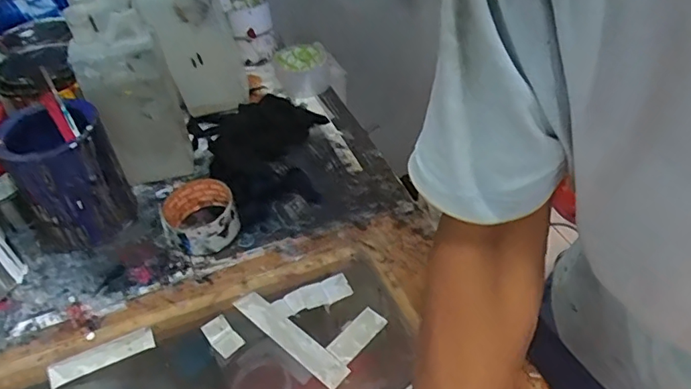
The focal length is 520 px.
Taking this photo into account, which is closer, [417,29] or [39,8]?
[39,8]

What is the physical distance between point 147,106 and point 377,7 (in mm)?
800

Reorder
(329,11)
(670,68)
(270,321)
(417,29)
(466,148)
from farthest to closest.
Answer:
(417,29), (329,11), (270,321), (466,148), (670,68)

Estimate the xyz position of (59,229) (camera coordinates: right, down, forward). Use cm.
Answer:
(-32.4, 4.0, 58.5)

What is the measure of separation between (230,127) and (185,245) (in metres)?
0.227

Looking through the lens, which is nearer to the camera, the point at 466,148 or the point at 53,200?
the point at 466,148

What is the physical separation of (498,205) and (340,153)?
37.8 cm

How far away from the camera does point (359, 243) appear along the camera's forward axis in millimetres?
587

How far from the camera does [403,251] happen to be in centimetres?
58.5

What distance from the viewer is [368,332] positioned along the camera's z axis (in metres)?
0.518

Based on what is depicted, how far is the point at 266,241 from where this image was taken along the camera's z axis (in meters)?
0.599

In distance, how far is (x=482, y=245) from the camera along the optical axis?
0.380 m

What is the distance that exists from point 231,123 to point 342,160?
17.6cm

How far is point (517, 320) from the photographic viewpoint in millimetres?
369

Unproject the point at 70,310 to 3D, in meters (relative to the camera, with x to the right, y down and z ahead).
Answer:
(-0.287, 0.121, 0.540)

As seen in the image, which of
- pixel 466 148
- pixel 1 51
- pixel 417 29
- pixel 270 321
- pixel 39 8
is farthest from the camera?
pixel 417 29

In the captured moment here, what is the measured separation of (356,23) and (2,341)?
3.123 ft

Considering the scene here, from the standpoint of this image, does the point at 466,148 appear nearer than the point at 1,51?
Yes

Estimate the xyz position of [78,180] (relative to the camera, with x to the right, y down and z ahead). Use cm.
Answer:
(-28.2, -1.4, 54.4)

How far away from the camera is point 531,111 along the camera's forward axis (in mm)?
301

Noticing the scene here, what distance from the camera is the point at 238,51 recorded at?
83.5 centimetres

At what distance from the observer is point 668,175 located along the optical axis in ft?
0.861

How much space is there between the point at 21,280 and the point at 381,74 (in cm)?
91.2
